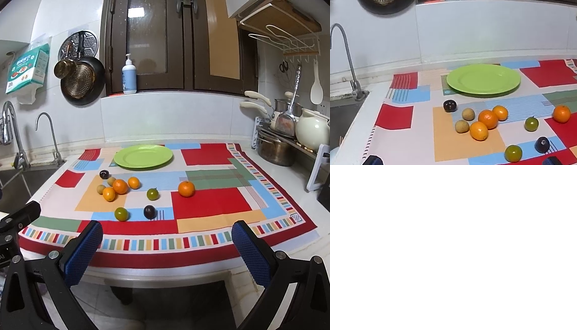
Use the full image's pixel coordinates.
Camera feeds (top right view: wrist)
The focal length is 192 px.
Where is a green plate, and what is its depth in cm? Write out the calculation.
Location: (483, 79)
Endpoints: (446, 78), (520, 82)
Size in the image = sqrt((520 - 446)**2 + (82 - 78)**2) = 74 px
Actual size ~ 21.9 cm
Depth = focal length * actual size / size in the image = 192 * 21.9 / 74 = 56.8 cm
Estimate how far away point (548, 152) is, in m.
0.312
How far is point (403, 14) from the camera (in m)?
0.558
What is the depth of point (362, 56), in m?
0.603
